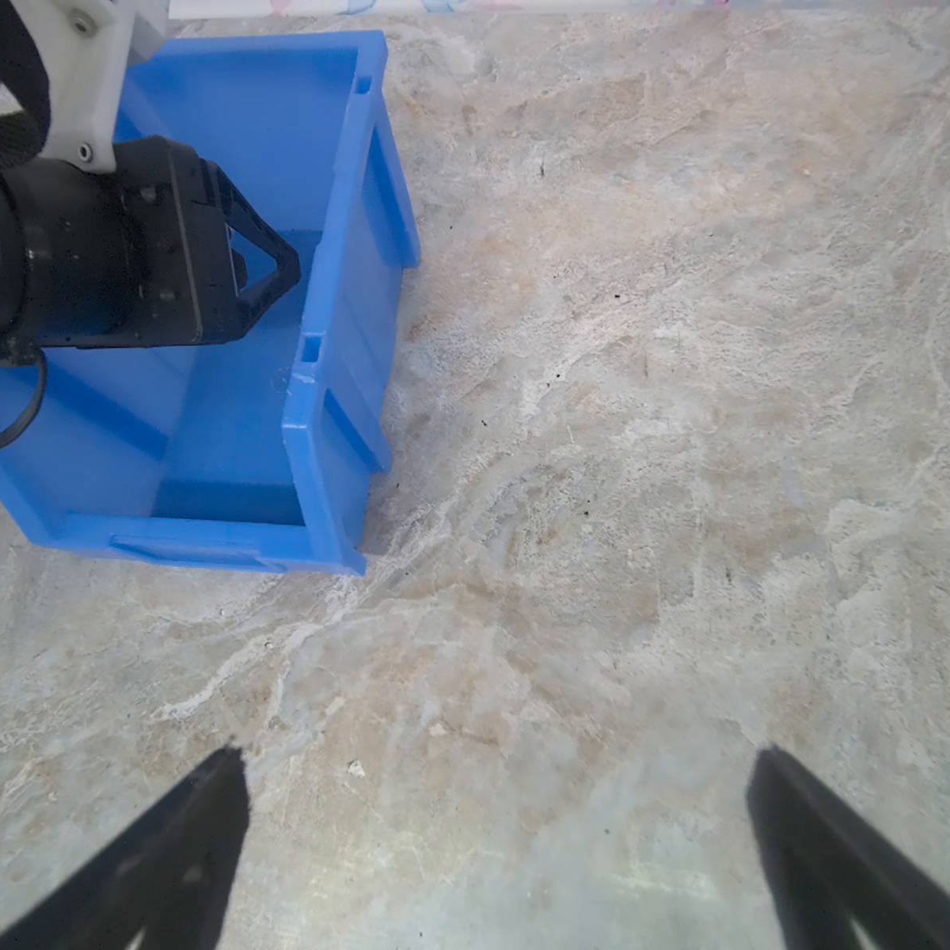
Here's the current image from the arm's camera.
1. How much approach distance remains between the fingertips and the bright blue bin located at <188, 457>?
22.9cm.
2. Does the bright blue bin located at <188, 457> appear on the left or right relative to the tool tip?
Left.
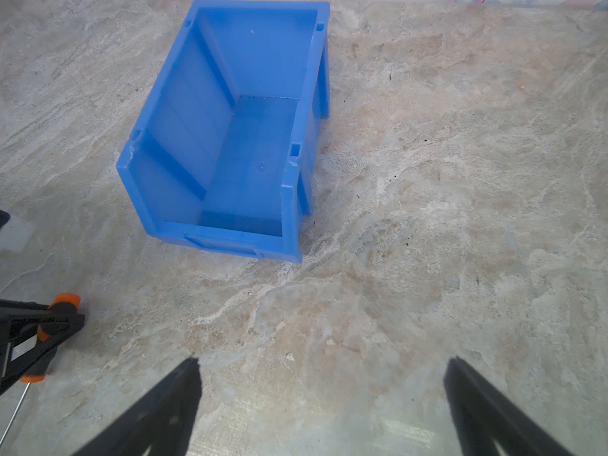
3. How much approach distance remains between the fingertips and the bright blue bin located at <216, 163>?
27.7cm.
4. Does the screwdriver located at <67, 301> appear on the left or right relative to the tool tip?
Left.
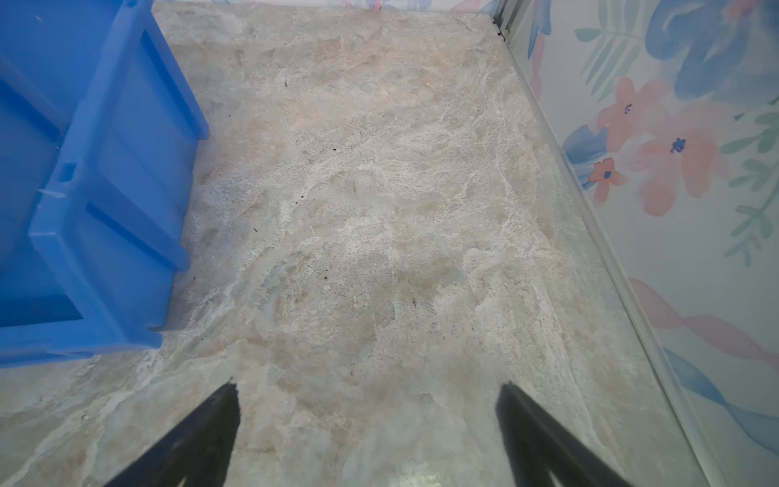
5. How much approach distance remains between the fingertips and the bright blue bin located at <104, 126>?
9.9cm.
6. Does the bright blue bin located at <104, 126> appear on the left or right relative to the tool tip?
Left.
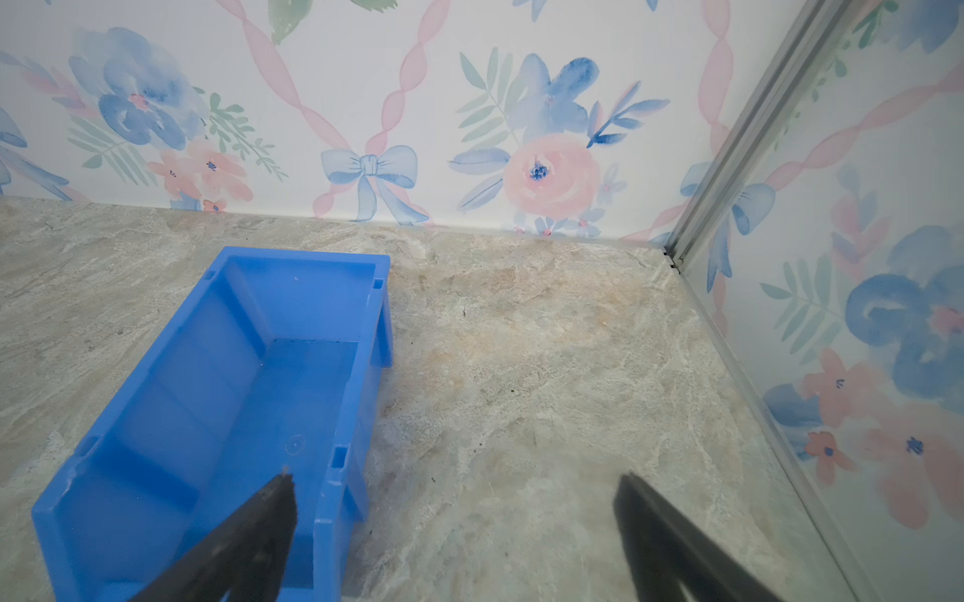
7. How much approach distance remains between the fingertips and the bright blue bin located at <245, 398>?
19.5cm.
8. Does the bright blue bin located at <245, 398> appear on the left or right relative to the tool tip?
Left.
